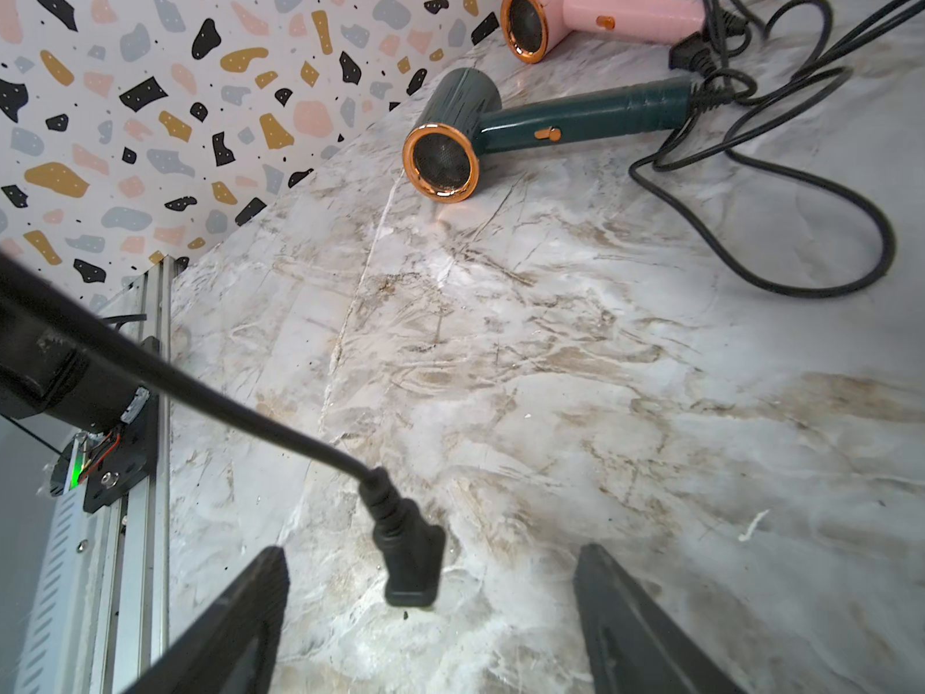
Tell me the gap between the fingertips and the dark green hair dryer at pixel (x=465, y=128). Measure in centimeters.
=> 33.6
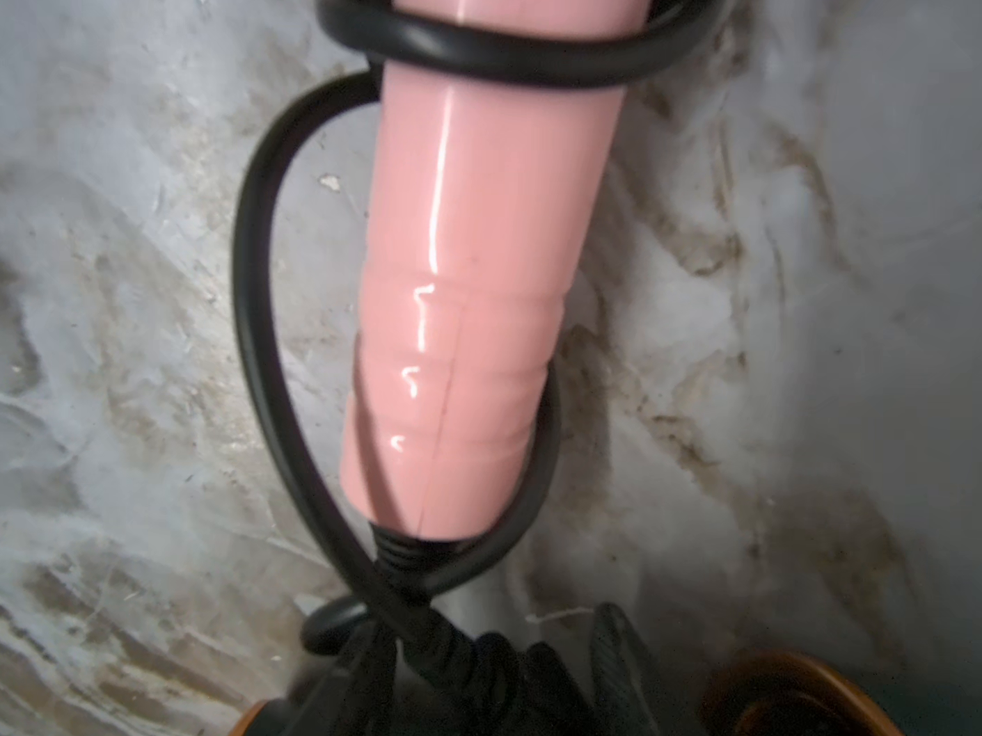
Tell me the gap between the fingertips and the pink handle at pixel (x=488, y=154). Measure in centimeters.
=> 8.3
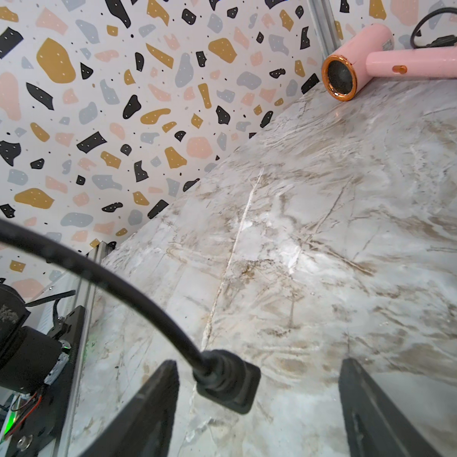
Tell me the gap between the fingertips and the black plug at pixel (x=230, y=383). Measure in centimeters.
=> 1.4
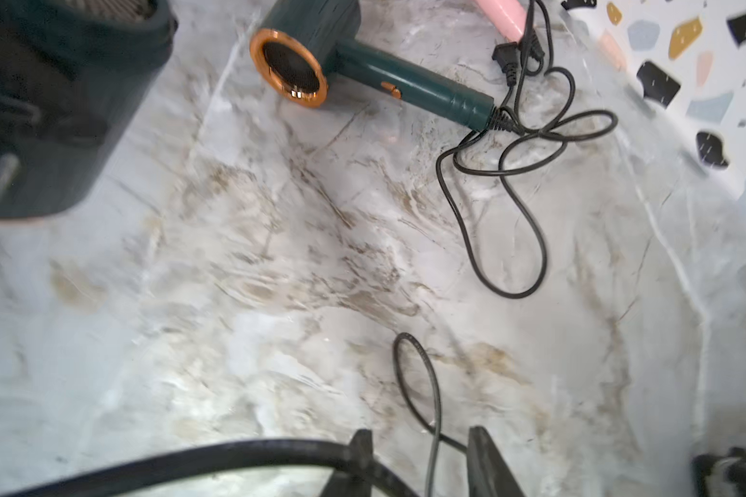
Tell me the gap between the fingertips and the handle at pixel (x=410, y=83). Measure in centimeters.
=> 31.0
